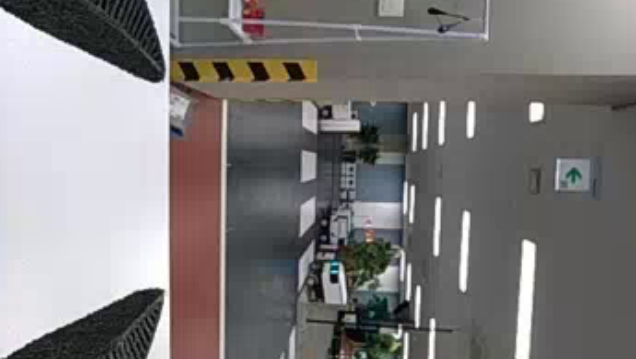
Which is closer to the camera if you compare the spot at column 231, row 238 and the spot at column 614, row 59? Answer: The spot at column 614, row 59.
Give me the depth of the spot at column 633, row 177. Answer: About 2.39 m.
Let me know whether the spot at column 541, row 277 is farther from the camera than 5 m. True or false? Answer: False.
I'm wondering how far the spot at column 205, row 197 is from the spot at column 471, row 98. Answer: About 1.91 m.
What's the distance to the spot at column 471, row 98 from the camera position? Answer: About 2.53 m.
What's the depth to the spot at column 205, row 197? Answer: About 2.84 m.
What's the z-distance of the spot at column 563, row 332 from the camera? Answer: About 3.13 m.
